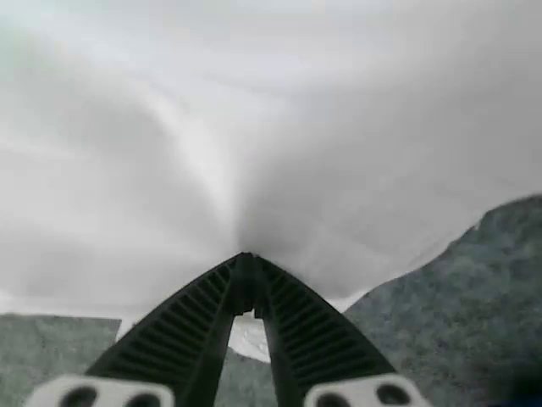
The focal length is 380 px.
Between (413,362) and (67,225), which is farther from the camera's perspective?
(413,362)

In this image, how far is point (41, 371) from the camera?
191 mm

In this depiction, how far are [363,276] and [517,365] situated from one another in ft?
0.304

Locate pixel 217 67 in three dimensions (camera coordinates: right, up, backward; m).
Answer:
(-0.016, 0.036, -0.100)

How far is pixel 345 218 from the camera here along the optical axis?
126 millimetres

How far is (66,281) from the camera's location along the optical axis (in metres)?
0.149

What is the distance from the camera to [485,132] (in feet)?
0.342

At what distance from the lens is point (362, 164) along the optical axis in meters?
0.114

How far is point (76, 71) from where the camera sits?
4.05 inches

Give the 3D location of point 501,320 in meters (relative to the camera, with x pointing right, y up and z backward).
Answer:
(0.088, -0.046, -0.152)

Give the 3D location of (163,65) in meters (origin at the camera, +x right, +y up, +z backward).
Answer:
(-0.030, 0.036, -0.100)

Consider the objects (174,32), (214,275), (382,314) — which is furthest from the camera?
(382,314)

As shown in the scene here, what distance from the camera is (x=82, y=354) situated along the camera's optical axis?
0.181 m

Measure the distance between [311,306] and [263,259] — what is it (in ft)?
0.097

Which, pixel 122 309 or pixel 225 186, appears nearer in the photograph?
pixel 225 186

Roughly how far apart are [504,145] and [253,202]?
0.075m

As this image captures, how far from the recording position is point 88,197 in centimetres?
12.8

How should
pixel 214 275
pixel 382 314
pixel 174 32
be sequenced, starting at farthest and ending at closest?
pixel 382 314, pixel 214 275, pixel 174 32

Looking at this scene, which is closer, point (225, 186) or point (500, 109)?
point (500, 109)

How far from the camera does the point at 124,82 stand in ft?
0.341

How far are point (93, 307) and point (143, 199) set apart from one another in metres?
0.064

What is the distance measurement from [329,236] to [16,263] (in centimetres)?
11.9

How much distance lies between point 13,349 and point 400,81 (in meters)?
0.207
